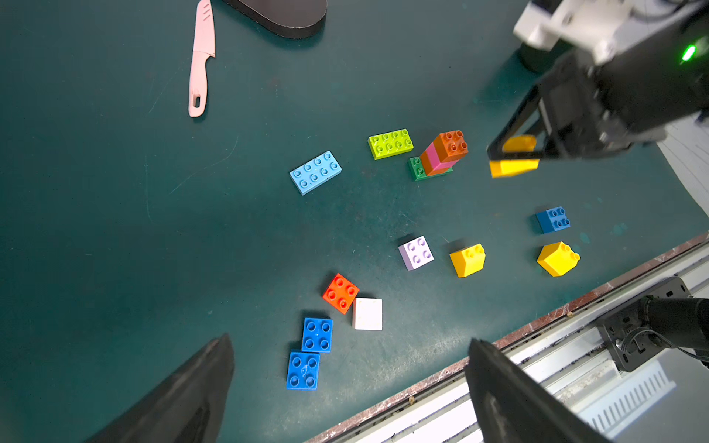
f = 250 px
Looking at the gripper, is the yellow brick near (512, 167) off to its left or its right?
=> Right.
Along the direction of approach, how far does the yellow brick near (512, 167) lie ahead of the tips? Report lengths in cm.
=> Approx. 18.5 cm.
